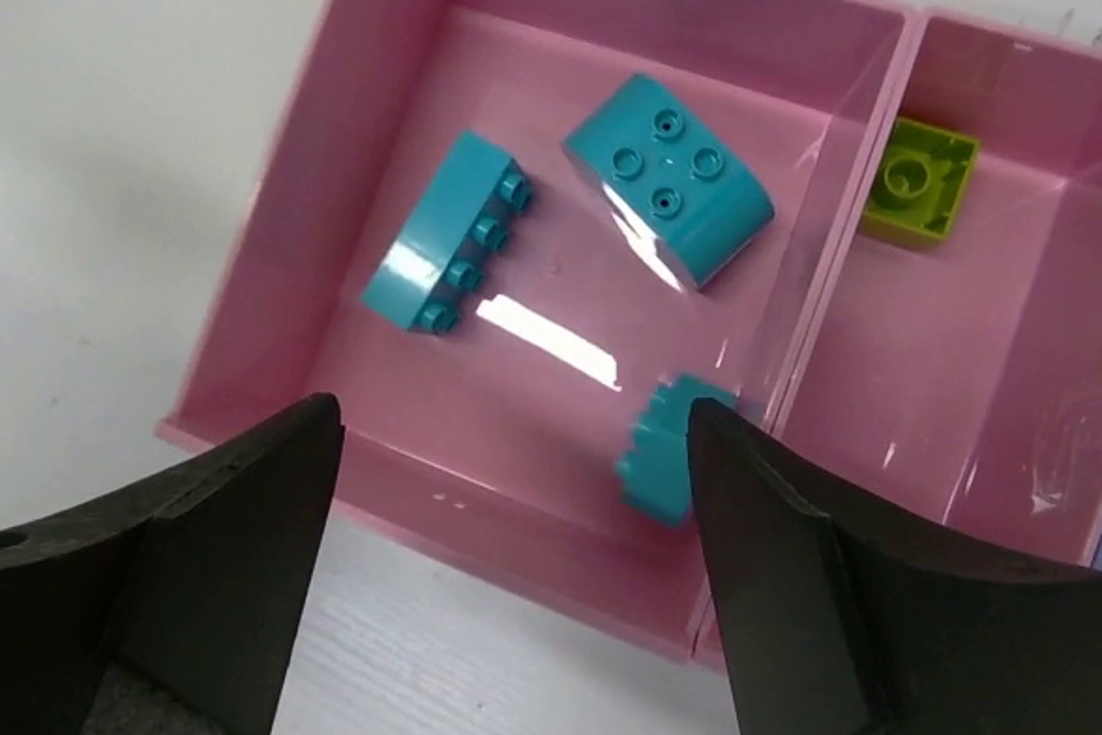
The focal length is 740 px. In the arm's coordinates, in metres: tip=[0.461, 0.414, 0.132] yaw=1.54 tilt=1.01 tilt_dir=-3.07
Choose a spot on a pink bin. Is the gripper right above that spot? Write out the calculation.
Pink bin: pixel (478, 15)
Where the gripper would land: (575, 415)
Gap right in the picture ~ -0.032 m
Gap up in the picture ~ 0.143 m
Picture right, in the arm's axes = (cos(yaw), sin(yaw)) = (cos(1.54), sin(1.54)) = (0.031, 1.000)
Picture up, in the arm's axes = (-sin(yaw), cos(yaw)) = (-1.000, 0.031)
Move = gap right * picture right + gap up * picture up = -0.032 * (0.031, 1.000) + 0.143 * (-1.000, 0.031) = (-0.144, -0.028) m
Goal = tip + move = (0.461, 0.414) + (-0.144, -0.028) = (0.317, 0.386) m
Length of the move = sqrt((-0.144)**2 + (-0.028)**2) = 0.147 m
Lined up (within 0.02 m)? 0.147 >= 0.02, so no
